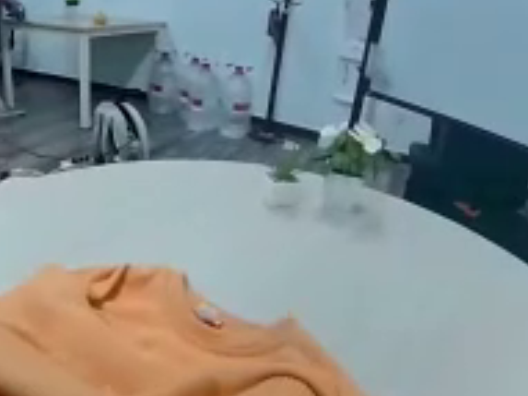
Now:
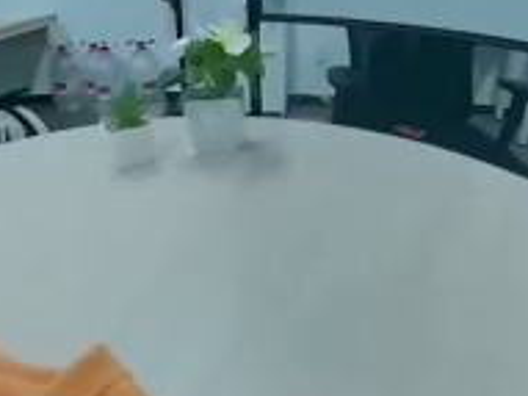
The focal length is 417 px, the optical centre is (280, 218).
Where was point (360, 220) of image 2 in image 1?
[428, 280]
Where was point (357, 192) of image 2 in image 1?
[429, 262]
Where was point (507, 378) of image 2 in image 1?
[496, 384]
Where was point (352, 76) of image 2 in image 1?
[429, 153]
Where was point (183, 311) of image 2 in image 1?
[326, 310]
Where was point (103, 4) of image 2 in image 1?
[211, 24]
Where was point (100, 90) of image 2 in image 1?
[193, 100]
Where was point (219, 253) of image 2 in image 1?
[343, 282]
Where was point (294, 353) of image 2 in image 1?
[386, 345]
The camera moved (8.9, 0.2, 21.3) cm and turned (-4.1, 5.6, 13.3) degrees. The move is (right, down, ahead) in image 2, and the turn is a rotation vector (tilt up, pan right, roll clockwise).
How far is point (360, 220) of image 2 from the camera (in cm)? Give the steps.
Match in image 1: (428, 280)
Lens distortion: too large to triangulate
Depth ≈ 36.3 cm
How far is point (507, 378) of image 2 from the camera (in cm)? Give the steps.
Match in image 1: (496, 384)
Lens distortion: too large to triangulate
Depth ≈ 21.7 cm
